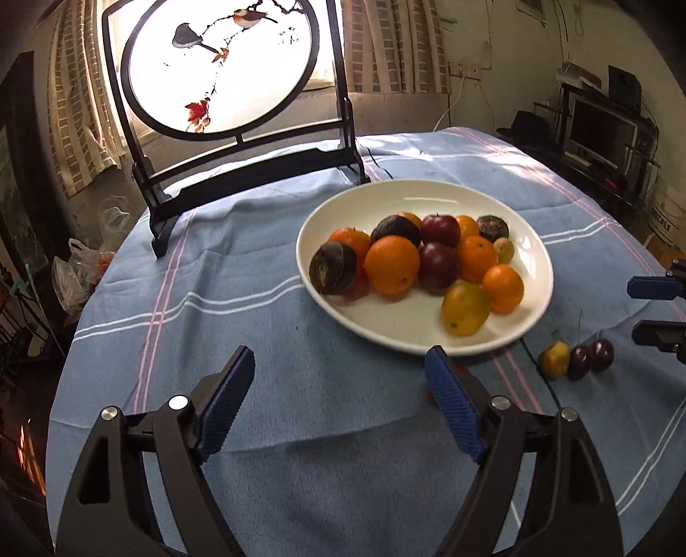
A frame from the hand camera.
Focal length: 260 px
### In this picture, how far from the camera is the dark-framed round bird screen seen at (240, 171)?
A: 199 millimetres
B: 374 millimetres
B

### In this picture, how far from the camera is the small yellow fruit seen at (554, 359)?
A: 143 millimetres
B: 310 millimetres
A

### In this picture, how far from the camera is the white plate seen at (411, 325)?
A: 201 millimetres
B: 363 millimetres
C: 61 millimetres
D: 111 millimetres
A

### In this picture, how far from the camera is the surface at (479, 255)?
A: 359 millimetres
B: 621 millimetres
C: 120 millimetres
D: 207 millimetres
D

